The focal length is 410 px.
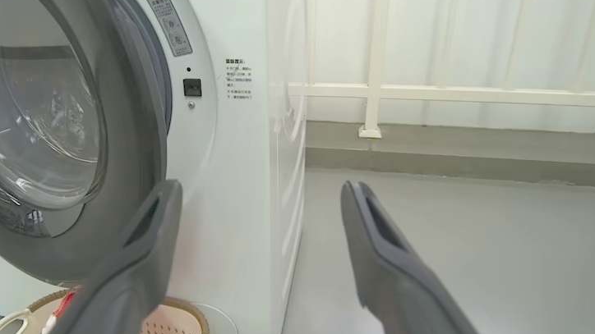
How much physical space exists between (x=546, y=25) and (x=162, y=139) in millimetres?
1260

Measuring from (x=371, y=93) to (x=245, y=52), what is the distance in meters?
0.90

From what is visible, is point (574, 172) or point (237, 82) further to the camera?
point (574, 172)

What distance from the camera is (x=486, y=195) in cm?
120.0

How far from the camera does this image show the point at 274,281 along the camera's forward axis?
0.58 metres

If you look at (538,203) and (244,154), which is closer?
(244,154)

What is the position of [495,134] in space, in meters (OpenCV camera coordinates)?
(0.653, -0.110, 1.428)

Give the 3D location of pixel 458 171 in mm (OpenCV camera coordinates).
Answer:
(490, 11, 1322)

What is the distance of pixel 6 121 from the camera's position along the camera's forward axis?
558 mm

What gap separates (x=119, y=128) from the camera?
1.173ft

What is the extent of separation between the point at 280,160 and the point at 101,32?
29.8 cm

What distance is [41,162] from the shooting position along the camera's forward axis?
57.2 centimetres

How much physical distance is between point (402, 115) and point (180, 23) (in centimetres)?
111.5

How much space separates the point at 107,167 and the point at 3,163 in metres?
0.28

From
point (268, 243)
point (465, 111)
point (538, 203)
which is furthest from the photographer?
point (465, 111)

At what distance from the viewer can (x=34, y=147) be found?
0.57 meters

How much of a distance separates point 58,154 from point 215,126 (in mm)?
280

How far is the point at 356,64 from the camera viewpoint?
129.0 centimetres

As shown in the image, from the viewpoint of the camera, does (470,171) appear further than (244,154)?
Yes

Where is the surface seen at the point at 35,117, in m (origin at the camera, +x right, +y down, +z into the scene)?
(-0.392, -0.072, 0.560)

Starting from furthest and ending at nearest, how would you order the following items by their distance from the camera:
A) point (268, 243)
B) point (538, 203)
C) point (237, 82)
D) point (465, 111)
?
point (465, 111), point (538, 203), point (268, 243), point (237, 82)

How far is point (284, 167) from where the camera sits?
59.2cm

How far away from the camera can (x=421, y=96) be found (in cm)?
127.4
